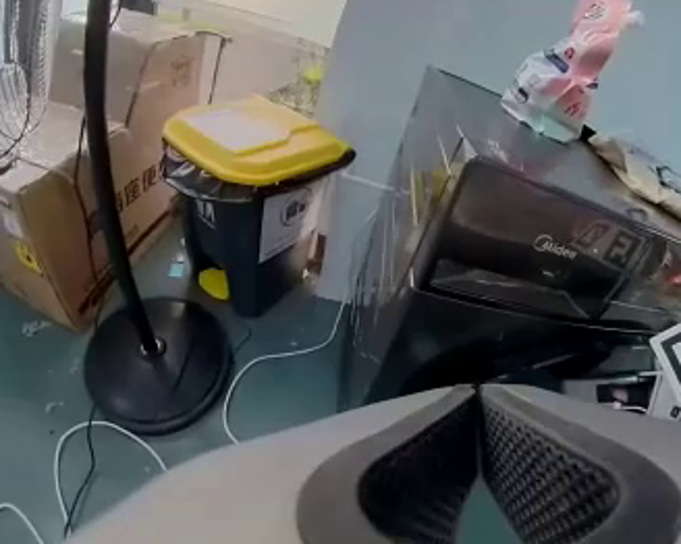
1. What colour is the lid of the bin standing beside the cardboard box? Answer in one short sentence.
The bin's lid is yellow.
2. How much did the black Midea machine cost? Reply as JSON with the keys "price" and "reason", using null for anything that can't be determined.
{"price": null, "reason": "The photo does not show what the machine cost."}
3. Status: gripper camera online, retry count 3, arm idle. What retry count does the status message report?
A retry count of 3.
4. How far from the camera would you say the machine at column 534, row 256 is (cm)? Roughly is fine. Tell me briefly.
Roughly 23 cm from the viewpoint.
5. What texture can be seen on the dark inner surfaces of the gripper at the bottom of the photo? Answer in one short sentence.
They have a bumpy, grid-like texture.
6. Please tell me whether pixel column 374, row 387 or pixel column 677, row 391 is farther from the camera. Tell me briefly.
Pixel column 374, row 387, by depth.
